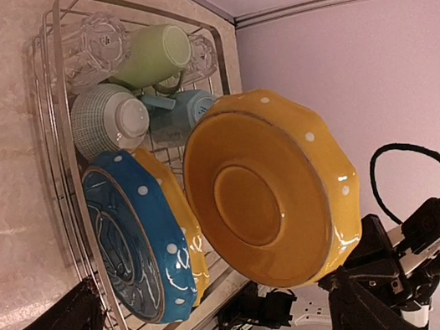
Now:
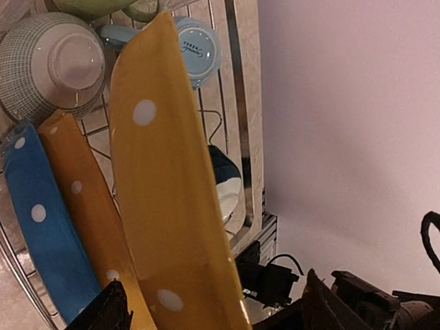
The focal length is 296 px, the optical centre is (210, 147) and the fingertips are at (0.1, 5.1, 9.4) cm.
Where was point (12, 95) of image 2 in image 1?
[87, 137]
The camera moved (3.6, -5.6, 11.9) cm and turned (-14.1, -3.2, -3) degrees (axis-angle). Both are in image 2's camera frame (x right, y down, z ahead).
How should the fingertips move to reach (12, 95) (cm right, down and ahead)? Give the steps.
Match in image 1: (87, 137)
Lens distortion: too large to triangulate
Depth ≈ 19.2 cm
Right of the camera ≈ -15.5 cm
Down from the camera ≈ -4.1 cm
From the fingertips = (right, down, depth) - fingertips = (-15.5, -4.1, 19.2) - (0.1, 5.1, 9.4) = (-15.6, -9.2, 9.8) cm
Is that point where the fingertips would close? no
